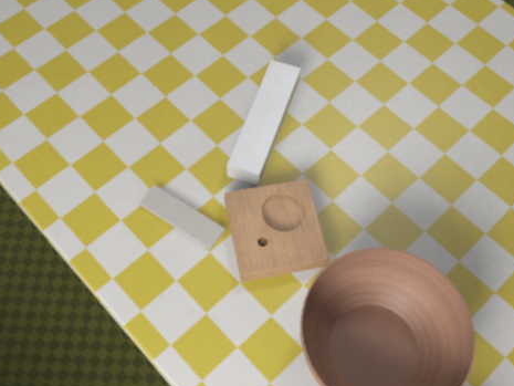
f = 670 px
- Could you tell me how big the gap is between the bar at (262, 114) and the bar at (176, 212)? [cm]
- 4.8 cm
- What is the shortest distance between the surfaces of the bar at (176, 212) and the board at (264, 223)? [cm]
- 0.5 cm
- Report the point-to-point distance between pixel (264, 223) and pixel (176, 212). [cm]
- 8.4 cm
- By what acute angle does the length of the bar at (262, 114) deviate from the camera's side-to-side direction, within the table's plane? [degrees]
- 71 degrees
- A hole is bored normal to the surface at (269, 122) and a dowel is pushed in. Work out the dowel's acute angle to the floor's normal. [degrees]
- 0 degrees
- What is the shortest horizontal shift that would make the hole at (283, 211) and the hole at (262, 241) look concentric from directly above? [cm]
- 3.5 cm
